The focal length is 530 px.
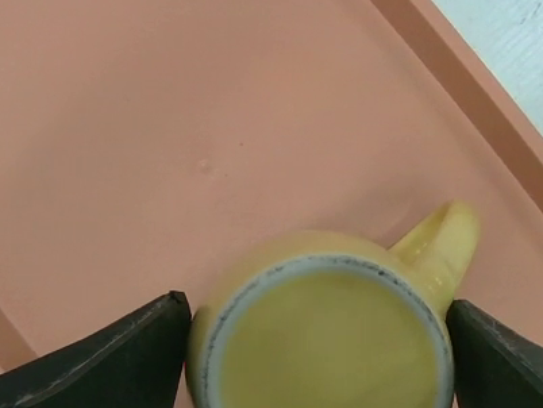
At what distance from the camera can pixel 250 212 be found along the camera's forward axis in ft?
0.76

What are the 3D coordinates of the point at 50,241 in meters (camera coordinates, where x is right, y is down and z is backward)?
(-0.093, 0.016, -0.235)

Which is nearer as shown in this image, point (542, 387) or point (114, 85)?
point (542, 387)

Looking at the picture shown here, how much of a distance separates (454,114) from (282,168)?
8.0 cm

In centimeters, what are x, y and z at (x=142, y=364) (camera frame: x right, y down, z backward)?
(-2.8, 3.5, -11.8)

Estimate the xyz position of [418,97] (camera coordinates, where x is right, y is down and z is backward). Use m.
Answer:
(0.065, -0.047, -0.235)

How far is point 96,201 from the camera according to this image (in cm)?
23.7

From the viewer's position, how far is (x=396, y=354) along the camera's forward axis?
0.11m

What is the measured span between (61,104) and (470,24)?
0.19 m

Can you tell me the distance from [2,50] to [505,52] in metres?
0.23

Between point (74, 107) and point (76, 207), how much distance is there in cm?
4.4

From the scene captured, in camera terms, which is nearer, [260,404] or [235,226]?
[260,404]

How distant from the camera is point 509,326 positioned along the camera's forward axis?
0.21 m

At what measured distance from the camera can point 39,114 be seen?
0.24 metres

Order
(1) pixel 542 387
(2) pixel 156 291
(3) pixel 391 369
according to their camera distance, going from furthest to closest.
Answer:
(2) pixel 156 291 → (3) pixel 391 369 → (1) pixel 542 387

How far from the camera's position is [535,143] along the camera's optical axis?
0.682ft

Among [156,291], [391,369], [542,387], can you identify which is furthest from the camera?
[156,291]

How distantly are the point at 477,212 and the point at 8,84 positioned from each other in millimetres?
210

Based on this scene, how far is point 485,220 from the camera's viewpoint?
0.22m

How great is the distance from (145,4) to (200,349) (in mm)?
182

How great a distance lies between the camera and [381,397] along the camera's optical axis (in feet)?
0.37

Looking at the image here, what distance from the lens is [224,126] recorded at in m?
0.24

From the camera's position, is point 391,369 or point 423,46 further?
point 423,46
